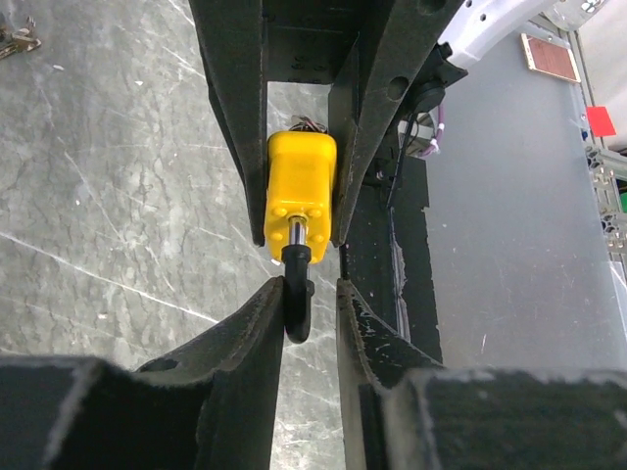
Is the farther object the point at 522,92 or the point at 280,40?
the point at 522,92

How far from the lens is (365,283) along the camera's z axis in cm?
46.5

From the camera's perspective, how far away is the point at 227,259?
407mm

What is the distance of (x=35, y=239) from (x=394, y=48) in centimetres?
33.0

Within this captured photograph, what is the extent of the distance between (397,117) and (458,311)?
0.798ft

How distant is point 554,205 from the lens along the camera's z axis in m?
0.653

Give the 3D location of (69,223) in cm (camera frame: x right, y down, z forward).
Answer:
(-20.3, -0.9, 35.7)

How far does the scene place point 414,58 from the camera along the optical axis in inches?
5.53

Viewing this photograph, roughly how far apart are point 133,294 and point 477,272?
0.405m

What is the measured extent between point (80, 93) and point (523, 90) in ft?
2.156

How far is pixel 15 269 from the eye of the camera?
33.3 cm

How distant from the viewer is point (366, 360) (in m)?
0.078

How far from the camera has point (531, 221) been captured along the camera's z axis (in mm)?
616

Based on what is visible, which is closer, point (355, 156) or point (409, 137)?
point (355, 156)

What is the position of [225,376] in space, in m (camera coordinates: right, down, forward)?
(-0.014, 0.023, 0.068)

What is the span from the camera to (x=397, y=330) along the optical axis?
46.3 cm

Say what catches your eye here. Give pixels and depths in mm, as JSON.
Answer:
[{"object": "black-sleeved shackle", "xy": [296, 306], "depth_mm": 143}]

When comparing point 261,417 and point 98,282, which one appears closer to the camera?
point 261,417
